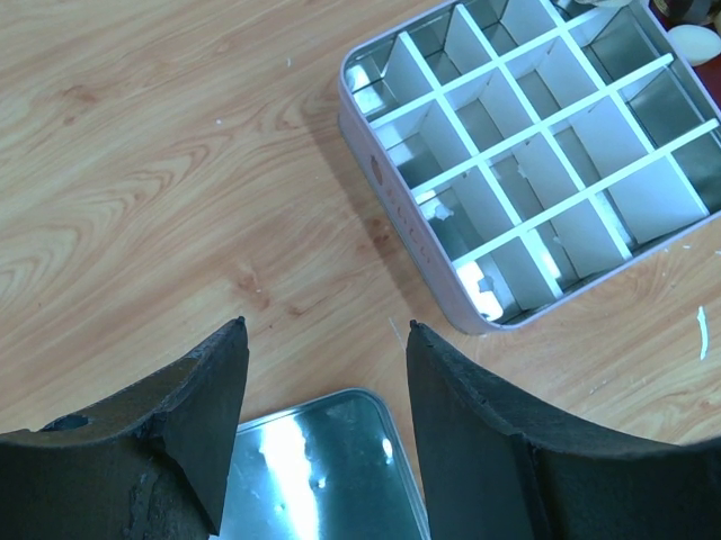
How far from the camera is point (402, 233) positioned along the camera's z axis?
0.314m

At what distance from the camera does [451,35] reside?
0.317 meters

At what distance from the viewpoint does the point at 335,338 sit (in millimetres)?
305

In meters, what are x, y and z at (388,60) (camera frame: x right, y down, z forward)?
(0.017, -0.134, 0.312)

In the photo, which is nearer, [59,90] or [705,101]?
[705,101]

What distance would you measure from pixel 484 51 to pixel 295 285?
0.181 m

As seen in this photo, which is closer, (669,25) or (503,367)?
(503,367)

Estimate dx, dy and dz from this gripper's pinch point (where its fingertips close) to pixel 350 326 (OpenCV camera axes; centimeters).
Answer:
(0.4, 1.7, 15.8)

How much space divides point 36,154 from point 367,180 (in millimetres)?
224

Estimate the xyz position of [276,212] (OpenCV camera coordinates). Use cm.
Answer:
(-5.5, -3.8, 31.7)

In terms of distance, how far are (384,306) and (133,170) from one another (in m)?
0.189

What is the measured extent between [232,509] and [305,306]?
0.128 metres

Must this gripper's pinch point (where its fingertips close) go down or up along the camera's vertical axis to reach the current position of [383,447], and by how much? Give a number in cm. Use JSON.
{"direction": "down", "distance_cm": 8.8}

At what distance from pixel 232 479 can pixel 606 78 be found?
0.358 m

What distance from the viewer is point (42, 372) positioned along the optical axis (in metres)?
0.290

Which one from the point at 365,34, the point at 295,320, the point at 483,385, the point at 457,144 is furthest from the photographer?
the point at 365,34

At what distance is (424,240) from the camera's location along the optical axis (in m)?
0.279

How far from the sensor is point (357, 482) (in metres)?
0.288

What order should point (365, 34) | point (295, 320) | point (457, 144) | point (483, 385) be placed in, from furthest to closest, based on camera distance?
point (365, 34) > point (295, 320) > point (457, 144) > point (483, 385)

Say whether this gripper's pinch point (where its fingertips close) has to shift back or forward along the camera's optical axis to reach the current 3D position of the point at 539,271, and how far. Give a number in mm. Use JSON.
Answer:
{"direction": "forward", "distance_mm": 122}

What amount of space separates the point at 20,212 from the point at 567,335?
364 millimetres

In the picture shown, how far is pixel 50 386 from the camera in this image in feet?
0.947

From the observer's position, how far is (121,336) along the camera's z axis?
0.974 ft

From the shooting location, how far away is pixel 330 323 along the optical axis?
307 millimetres

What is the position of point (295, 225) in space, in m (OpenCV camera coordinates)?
(-0.043, -0.029, 0.316)

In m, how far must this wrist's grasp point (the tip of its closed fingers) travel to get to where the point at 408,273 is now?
0.172
